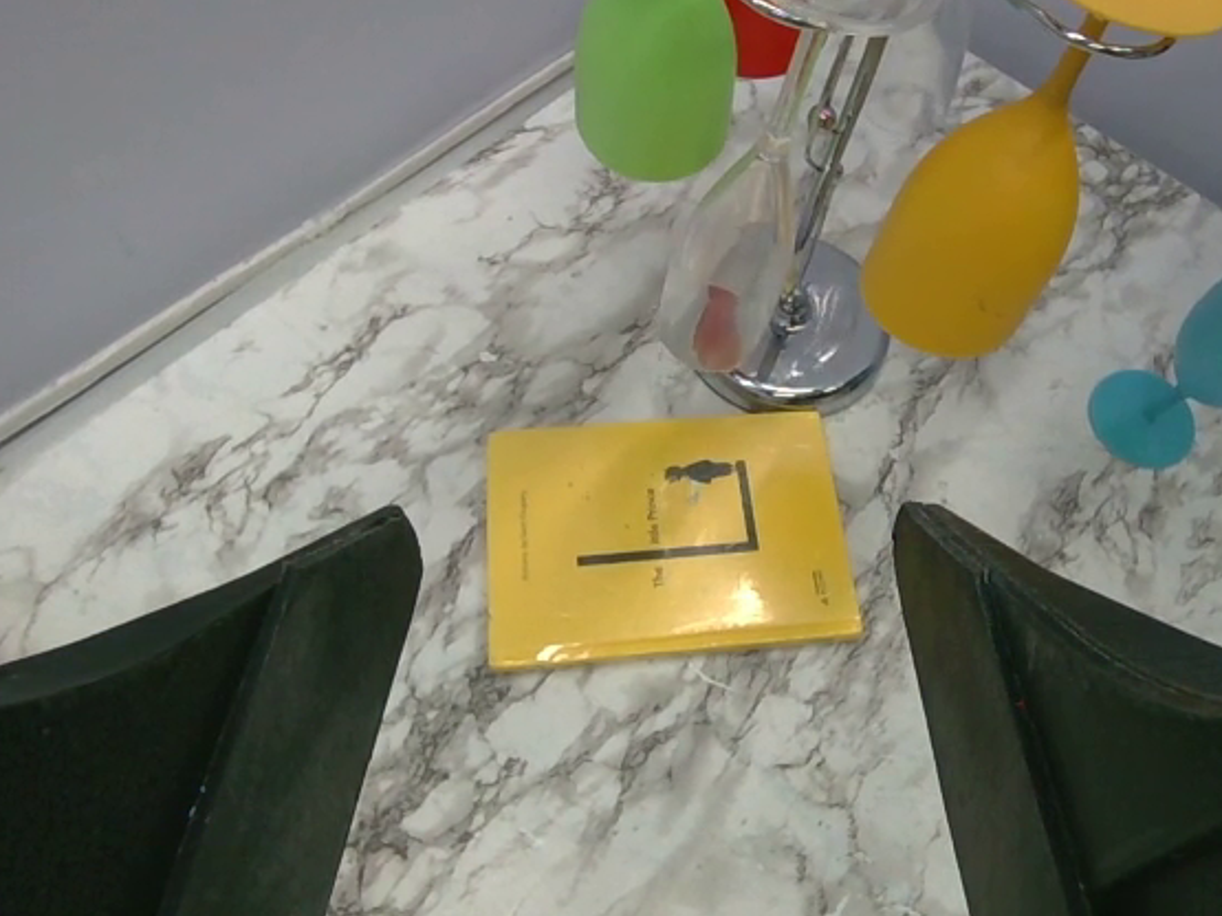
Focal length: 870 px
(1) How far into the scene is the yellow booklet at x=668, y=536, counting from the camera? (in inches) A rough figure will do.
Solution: 21 inches.
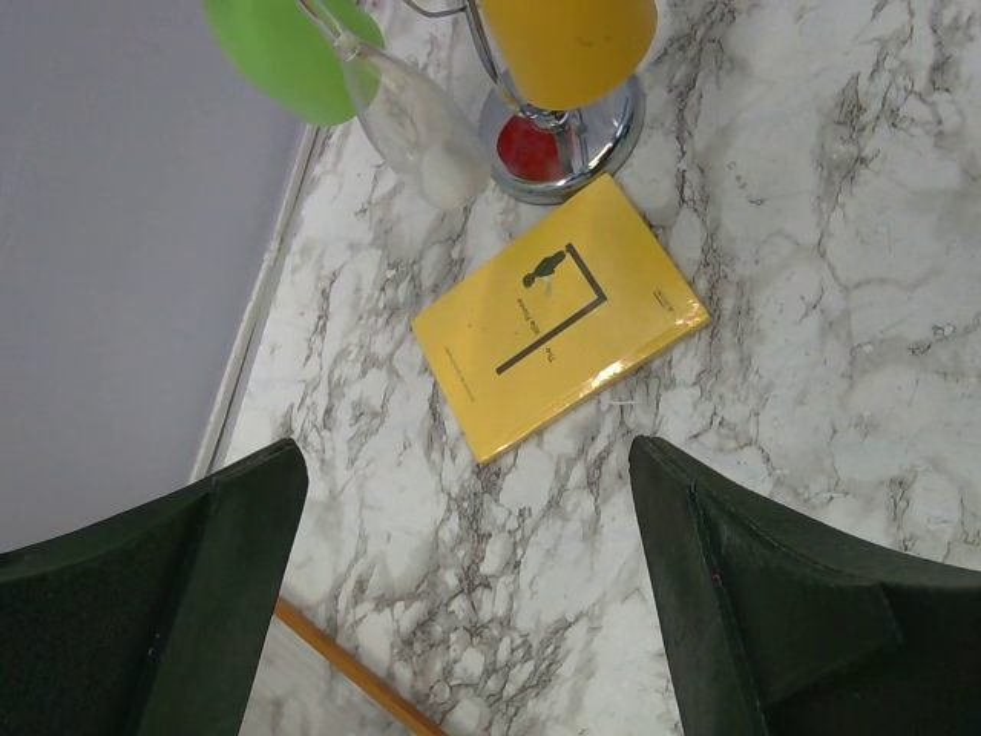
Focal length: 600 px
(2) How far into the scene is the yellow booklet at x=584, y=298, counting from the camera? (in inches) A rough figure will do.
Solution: 19 inches.
